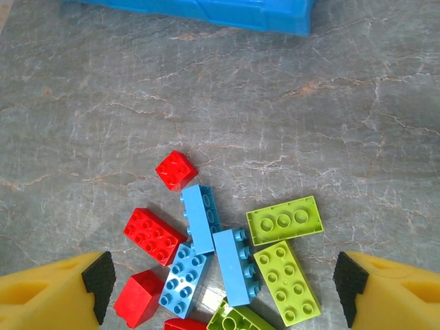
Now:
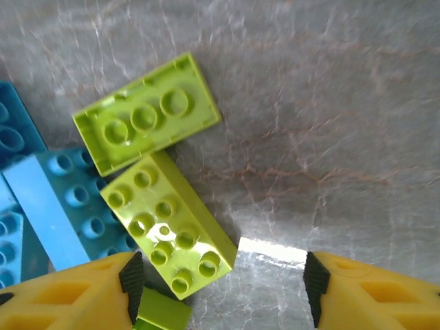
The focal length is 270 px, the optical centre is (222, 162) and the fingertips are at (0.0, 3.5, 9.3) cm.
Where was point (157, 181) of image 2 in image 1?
[286, 254]
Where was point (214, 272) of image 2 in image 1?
[311, 312]
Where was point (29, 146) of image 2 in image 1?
[214, 220]
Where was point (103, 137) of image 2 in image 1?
[259, 225]
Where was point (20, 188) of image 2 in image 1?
[219, 243]
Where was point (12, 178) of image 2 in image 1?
[216, 237]
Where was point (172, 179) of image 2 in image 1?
[293, 255]
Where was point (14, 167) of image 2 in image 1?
[219, 232]
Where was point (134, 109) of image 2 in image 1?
[278, 215]
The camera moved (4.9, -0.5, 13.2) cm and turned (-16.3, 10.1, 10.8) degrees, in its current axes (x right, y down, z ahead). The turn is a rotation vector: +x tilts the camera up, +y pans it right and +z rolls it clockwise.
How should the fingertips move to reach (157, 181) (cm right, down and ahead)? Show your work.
Same point in image 1: (286, 254)
Lens distortion: small
Corrected for the turn = (286, 254) rotated by (16.3, -10.1, -10.8) degrees = (243, 165)
Parallax in x = 243 - 157 = 86 px
Pixels from centre = 243 - 222 = 21 px
Depth = (focal length * move right - pixels from centre * move ahead) / parallax = (270 * 4.9 - 21 * 13.2) / 86 = (1323 - 277.2) / 86 = 1045.8 / 86 = 12.2 cm
Right of the camera = (x - centre x) * depth / focal length = (157 - 222) * 12.2 / 270 = -2.9 cm
Down from the camera = (y - centre y) * depth / focal length = (181 - 162) * 12.2 / 270 = 0.9 cm
From the fingertips = (right, down, depth) - fingertips = (-2.9, 0.9, 12.2) - (0.0, 3.5, 9.3) = (-2.9, -2.6, 2.9) cm
Is that point where the fingertips would close? no
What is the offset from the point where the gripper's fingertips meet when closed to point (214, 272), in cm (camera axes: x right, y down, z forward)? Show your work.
Same point in image 1: (311, 312)
Lens distortion: small
Corrected for the turn = (311, 312) rotated by (16.3, -10.1, -10.8) degrees = (271, 207)
Parallax in y = 207 - 272 = -65 px
Pixels from centre = 207 - 162 = 45 px
Depth = (focal length * move down - pixels from centre * move ahead) / parallax = (270 * (-0.5) - 45 * 13.2) / (-65) = (-135 - 594) / (-65) = -729 / (-65) = 11.2 cm
Right of the camera = (x - centre x) * depth / focal length = (214 - 222) * 11.2 / 270 = -0.3 cm
Down from the camera = (y - centre y) * depth / focal length = (272 - 162) * 11.2 / 270 = 4.6 cm
From the fingertips = (right, down, depth) - fingertips = (-0.3, 4.6, 11.2) - (0.0, 3.5, 9.3) = (-0.3, 1.1, 1.9) cm
Is that point where the fingertips would close? maybe
